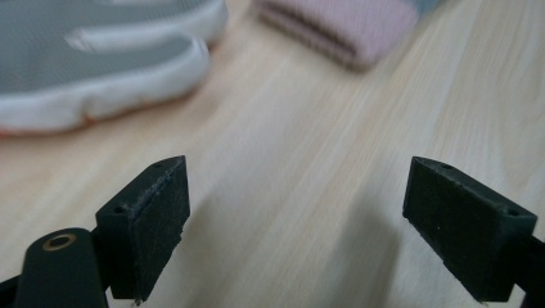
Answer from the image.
Measured in 3D, the distance from the pink cuff @ (341, 30) to the spot at pixel (265, 42) is two inches.
The range from the camera to the pink cuff @ (341, 30) is six inches.
Measured from the camera, the farther of the spot at pixel (394, 174) and the spot at pixel (352, 55) is the spot at pixel (352, 55).
The camera depth at the spot at pixel (277, 106) is six inches.
The depth of the spot at pixel (324, 159) is five inches.
distance from the spot at pixel (473, 166) to the spot at pixel (324, 159) is roughly three inches
